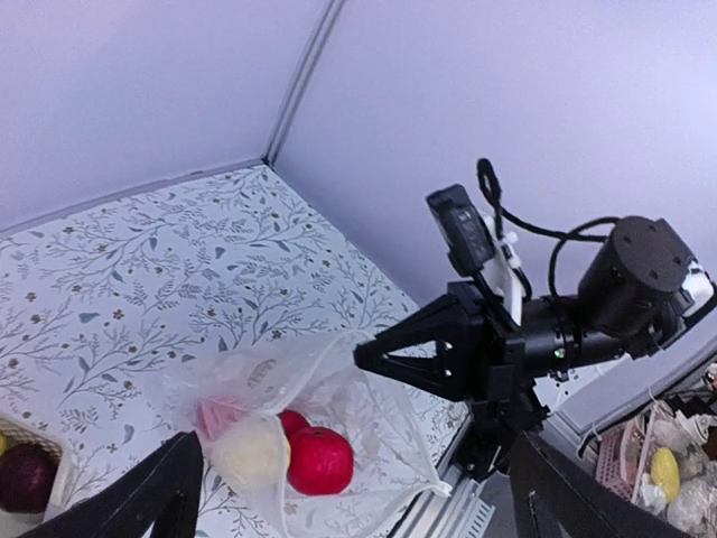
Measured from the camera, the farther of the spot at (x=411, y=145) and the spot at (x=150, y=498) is the spot at (x=411, y=145).
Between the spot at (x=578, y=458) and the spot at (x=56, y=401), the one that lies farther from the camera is the spot at (x=578, y=458).
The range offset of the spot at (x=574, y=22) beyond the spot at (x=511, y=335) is 0.263 meters.
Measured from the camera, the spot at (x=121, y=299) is 0.487 meters away.
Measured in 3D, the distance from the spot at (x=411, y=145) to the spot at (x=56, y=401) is 0.734 meters.
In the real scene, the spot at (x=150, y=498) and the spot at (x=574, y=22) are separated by 0.731 meters, point to point.
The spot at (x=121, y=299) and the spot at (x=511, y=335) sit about 0.515 meters from each other.
